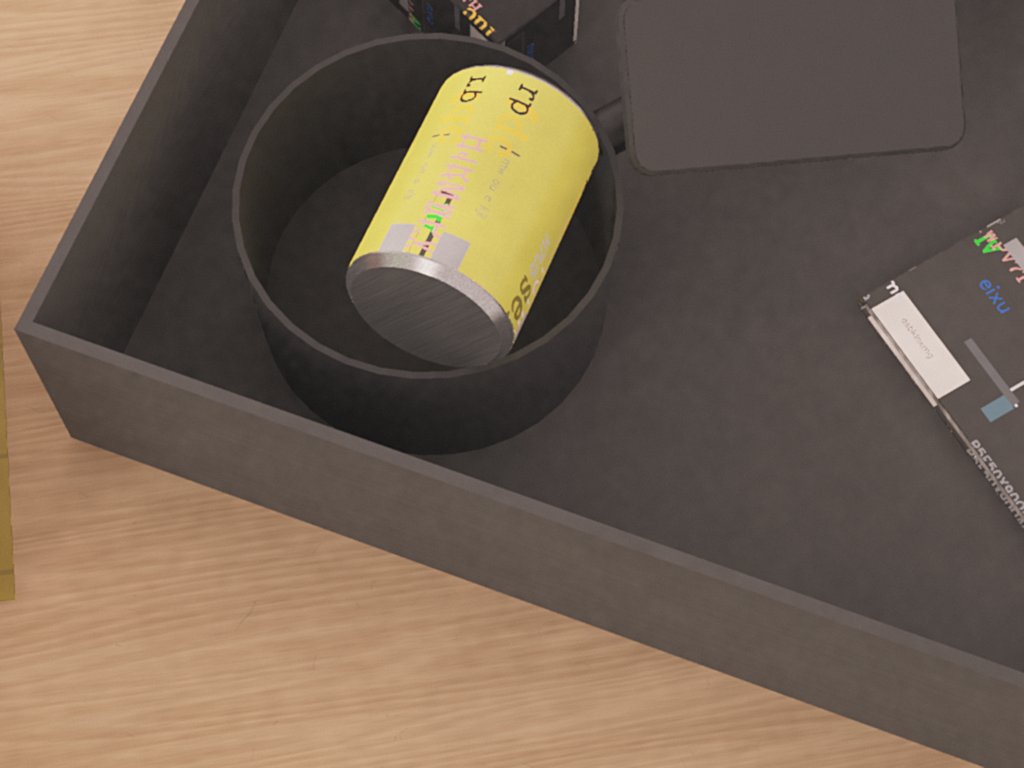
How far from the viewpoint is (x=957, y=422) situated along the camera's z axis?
912 mm

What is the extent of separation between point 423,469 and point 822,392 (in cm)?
23.2

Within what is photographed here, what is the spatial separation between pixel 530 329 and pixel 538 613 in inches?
5.40

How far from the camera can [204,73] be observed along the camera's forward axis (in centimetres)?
91.2

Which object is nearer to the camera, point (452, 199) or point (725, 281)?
point (452, 199)

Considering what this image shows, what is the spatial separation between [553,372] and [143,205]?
20.0cm

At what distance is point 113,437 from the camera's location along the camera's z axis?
89.5 cm

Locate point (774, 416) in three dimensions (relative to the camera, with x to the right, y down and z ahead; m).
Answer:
(0.122, 0.015, 0.924)

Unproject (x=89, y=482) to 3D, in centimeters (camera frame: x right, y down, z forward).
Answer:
(-19.4, 4.5, 91.1)

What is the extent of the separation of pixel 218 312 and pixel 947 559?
1.175ft

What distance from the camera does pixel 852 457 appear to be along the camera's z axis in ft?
3.00

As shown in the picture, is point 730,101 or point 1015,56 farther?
point 1015,56

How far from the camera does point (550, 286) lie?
94.5 cm

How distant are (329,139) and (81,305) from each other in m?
0.15

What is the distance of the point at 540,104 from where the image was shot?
82.0cm

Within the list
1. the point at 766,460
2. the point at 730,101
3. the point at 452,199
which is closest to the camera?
the point at 452,199

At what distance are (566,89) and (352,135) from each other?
0.12m

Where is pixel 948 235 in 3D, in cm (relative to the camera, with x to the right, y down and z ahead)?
(21.2, -7.2, 96.2)

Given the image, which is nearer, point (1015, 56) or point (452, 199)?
point (452, 199)

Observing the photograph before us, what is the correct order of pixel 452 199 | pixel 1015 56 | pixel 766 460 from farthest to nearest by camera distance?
pixel 1015 56
pixel 766 460
pixel 452 199

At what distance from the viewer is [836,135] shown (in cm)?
86.8

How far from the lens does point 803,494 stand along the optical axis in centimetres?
90.9

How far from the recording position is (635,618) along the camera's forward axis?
2.800 ft
